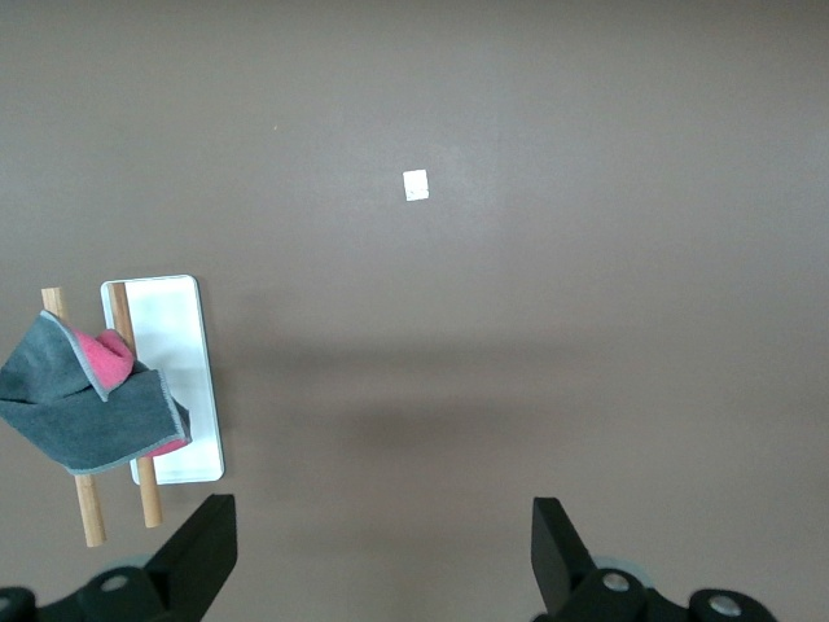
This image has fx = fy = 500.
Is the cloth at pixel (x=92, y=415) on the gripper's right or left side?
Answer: Left.
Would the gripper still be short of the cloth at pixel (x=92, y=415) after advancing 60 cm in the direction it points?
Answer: No.
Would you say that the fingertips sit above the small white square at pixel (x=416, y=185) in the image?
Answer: No.
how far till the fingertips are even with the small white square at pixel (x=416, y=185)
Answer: 39.2 cm.
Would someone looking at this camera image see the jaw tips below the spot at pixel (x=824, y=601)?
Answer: No.
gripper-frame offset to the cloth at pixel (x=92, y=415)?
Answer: 27.3 cm left, 4.7 cm down, 26.4 cm forward.
